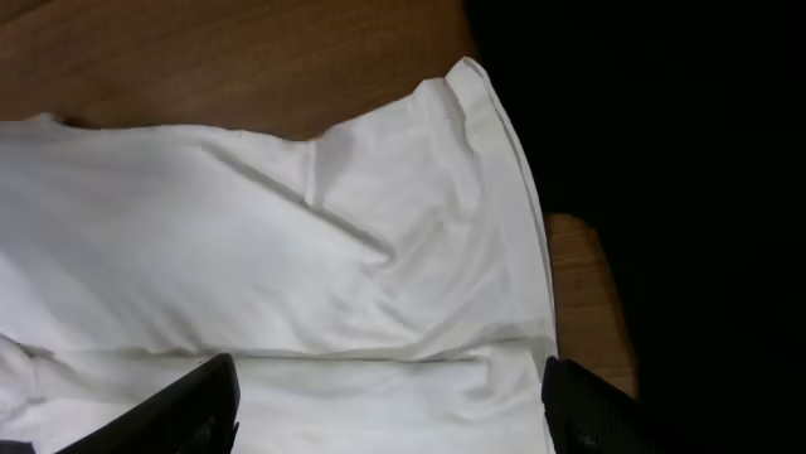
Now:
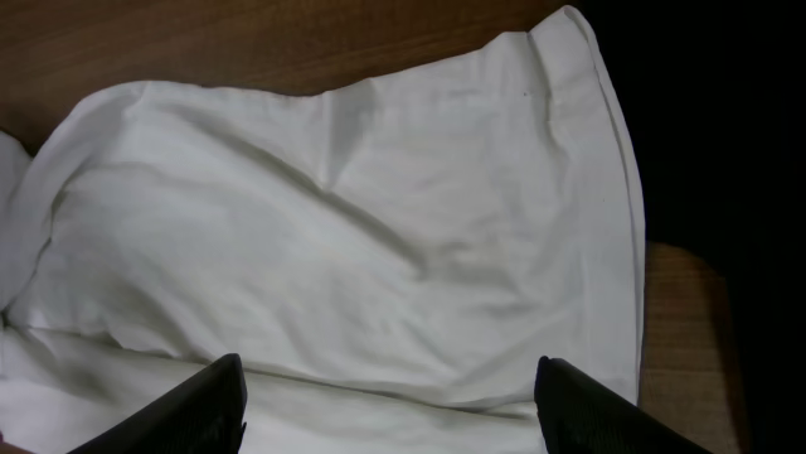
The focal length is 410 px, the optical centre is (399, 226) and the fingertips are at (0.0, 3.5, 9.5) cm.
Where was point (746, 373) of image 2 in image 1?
[624, 302]
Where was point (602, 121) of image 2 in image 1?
[498, 130]
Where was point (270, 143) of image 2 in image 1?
[271, 170]
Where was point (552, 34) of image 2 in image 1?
[459, 77]
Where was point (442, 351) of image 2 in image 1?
[407, 319]
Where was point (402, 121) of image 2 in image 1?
[366, 150]
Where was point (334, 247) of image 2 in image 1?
[323, 249]
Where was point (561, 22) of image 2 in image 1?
[462, 68]
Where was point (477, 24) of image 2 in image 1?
[410, 73]
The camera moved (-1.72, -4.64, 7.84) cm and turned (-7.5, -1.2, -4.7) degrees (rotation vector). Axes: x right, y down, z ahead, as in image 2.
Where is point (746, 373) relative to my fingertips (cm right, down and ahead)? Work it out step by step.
Same point in image 1: (624, 302)
Lens distortion: small
Without the rotation = (624, 302) rotated by (7.5, 1.2, 4.7) degrees = (626, 266)
Disparity in x = 626 - 746 = -120 px
Pixels from centre = 626 - 399 = 227 px
Depth = (focal length × move right - pixels from centre × move ahead) / disparity = (410 × (-1.72) - 227 × 7.84) / (-120) = (-705.2 - 1779.68) / (-120) = -2484.88 / (-120) = 20.7 cm
Right of the camera ≈ 17.8 cm
Down from the camera ≈ 7.6 cm
Offset = (right, down, depth) - fingertips = (17.8, 7.6, 20.7) - (0.0, 3.5, 9.5) = (17.8, 4.1, 11.2) cm
Is that point where the fingertips would close? no
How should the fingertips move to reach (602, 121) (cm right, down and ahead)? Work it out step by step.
Same point in image 1: (498, 130)
Lens distortion: small
Without the rotation = (498, 130) rotated by (7.5, 1.2, 4.7) degrees = (521, 80)
Disparity in x = 521 - 602 = -81 px
Pixels from centre = 521 - 399 = 122 px
Depth = (focal length × move right - pixels from centre × move ahead) / disparity = (410 × (-1.72) - 122 × 7.84) / (-81) = (-705.2 - 956.48) / (-81) = -1661.68 / (-81) = 20.5 cm
Right of the camera ≈ 10.3 cm
Down from the camera ≈ -5.3 cm
Offset = (right, down, depth) - fingertips = (10.3, -5.3, 20.5) - (0.0, 3.5, 9.5) = (10.3, -8.8, 11.0) cm
Is that point where the fingertips would close? no
